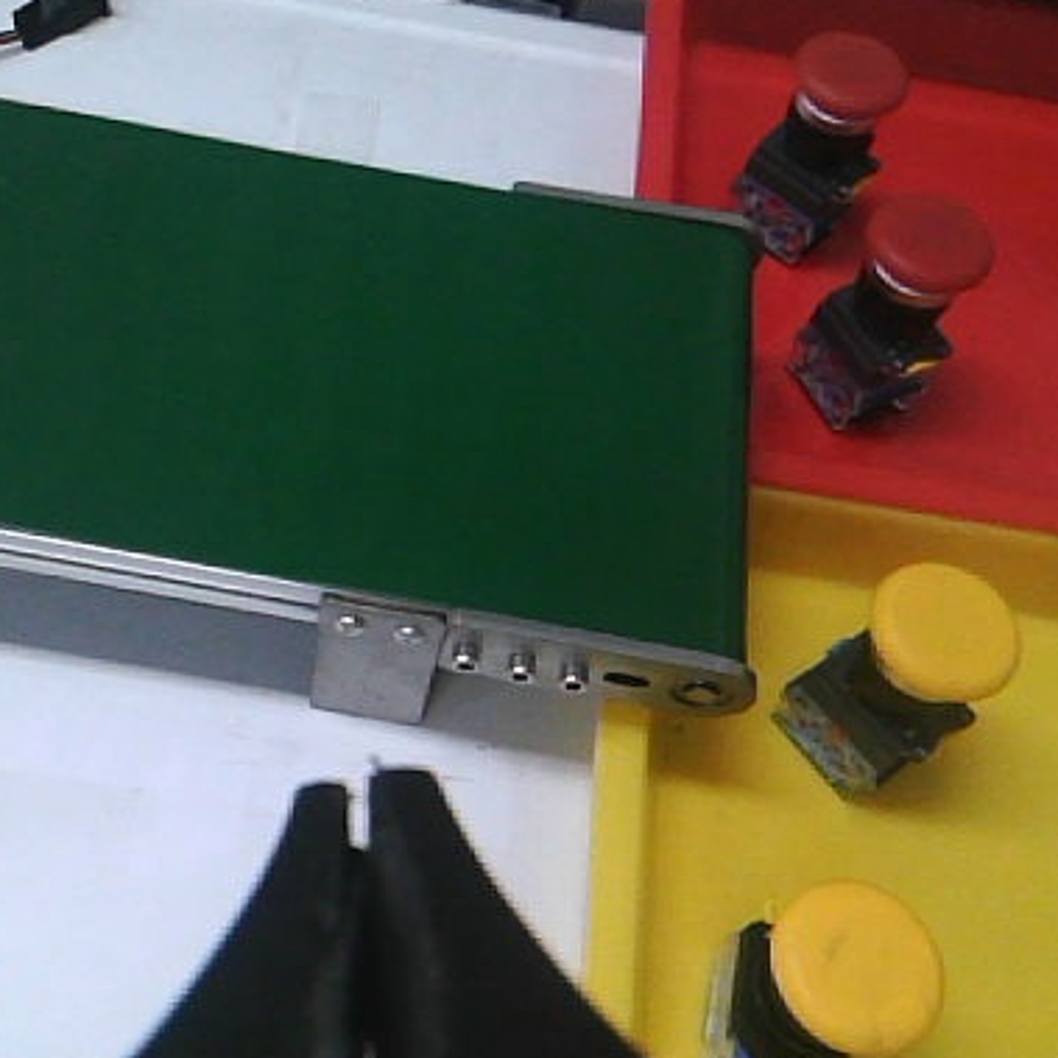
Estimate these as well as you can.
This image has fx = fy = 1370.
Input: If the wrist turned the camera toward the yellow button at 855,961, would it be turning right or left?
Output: right
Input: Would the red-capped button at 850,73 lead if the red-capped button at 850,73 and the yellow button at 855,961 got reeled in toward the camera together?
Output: no
